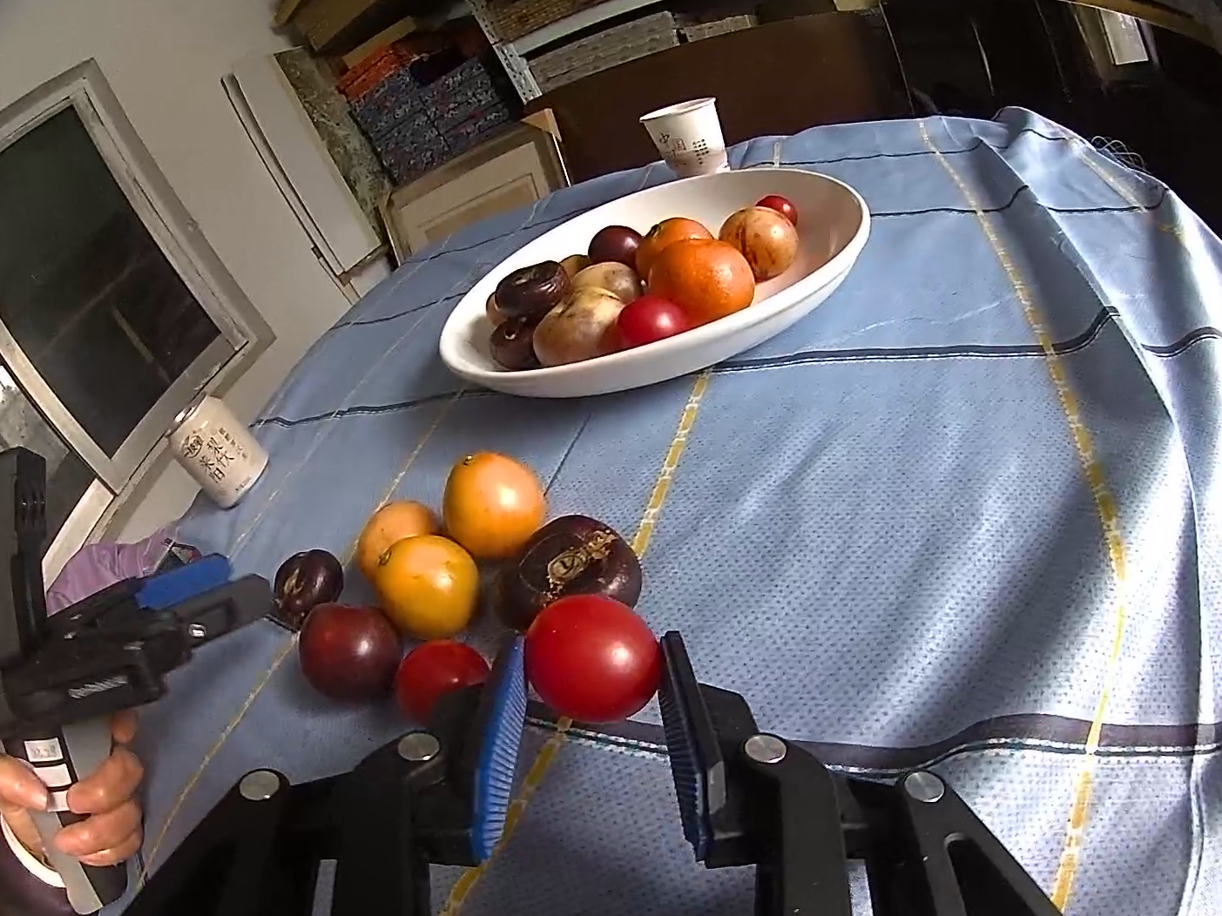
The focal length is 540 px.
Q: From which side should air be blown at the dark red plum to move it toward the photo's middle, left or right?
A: left
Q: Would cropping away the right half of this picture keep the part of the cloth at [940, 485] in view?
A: no
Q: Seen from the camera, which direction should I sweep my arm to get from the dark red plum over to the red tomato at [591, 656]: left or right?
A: right
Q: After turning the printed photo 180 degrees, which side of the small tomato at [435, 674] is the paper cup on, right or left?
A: left
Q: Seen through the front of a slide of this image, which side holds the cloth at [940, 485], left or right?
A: right
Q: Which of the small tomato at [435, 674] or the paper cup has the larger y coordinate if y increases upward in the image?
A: the paper cup
